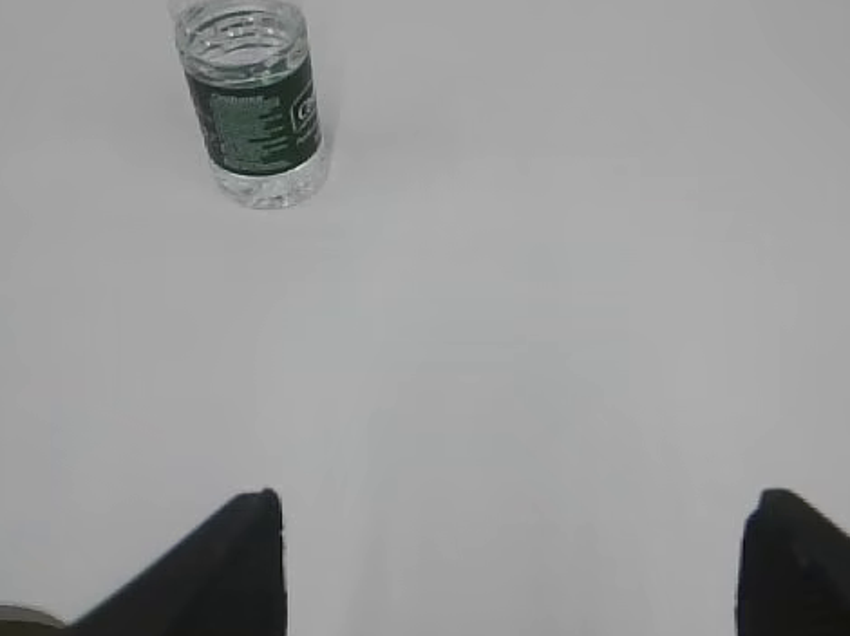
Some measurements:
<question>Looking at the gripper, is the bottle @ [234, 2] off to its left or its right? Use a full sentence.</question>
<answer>In the photo, the bottle @ [234, 2] is found to the left of the gripper.</answer>
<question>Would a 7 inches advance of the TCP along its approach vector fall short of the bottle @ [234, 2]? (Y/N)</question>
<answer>Y</answer>
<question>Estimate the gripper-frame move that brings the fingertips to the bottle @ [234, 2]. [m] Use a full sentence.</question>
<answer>In the end effector's own frame, reaching the bottle @ [234, 2] takes a move of 0.115 metres to the left, 0.044 metres up and 0.325 metres forward.</answer>
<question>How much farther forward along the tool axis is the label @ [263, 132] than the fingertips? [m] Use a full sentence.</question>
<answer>The approach-axis offset between the TCP and the label @ [263, 132] is 0.340 metres.</answer>
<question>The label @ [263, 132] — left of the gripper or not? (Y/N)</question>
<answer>Y</answer>
